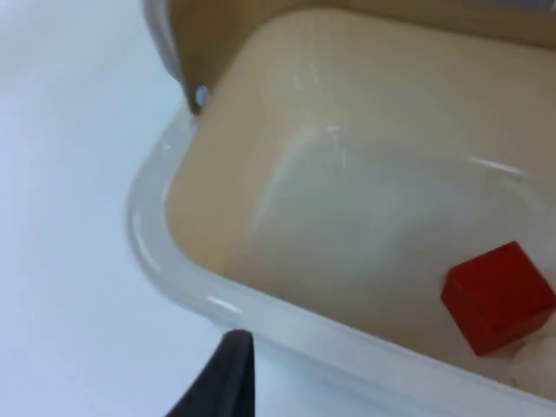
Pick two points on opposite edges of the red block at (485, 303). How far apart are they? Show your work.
Physical size ≈ 6.5 cm
Endpoints: (456, 322), (538, 271)
Apparent size = √((538 - 456)² + (322 - 271)²) = 97 px
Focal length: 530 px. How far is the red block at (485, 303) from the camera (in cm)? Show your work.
Distance = focal length · physical size / apparent size = 530 · 6.5 / 97 = 35.5 cm
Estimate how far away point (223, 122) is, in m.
0.372
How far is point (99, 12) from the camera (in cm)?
64.6
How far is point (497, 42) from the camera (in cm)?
35.2
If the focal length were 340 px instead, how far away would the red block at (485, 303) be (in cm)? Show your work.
Distance = focal length · physical size / apparent size = 340 · 6.5 / 97 = 22.8 cm
